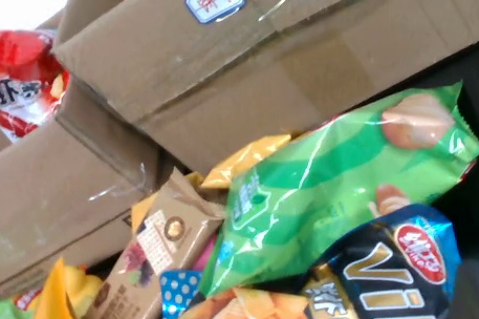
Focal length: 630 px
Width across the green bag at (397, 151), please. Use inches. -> 2.4 in.
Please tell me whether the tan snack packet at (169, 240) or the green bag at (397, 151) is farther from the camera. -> The tan snack packet.
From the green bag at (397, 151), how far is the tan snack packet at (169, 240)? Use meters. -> 0.184 m.
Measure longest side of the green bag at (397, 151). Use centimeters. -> 17.1 cm.
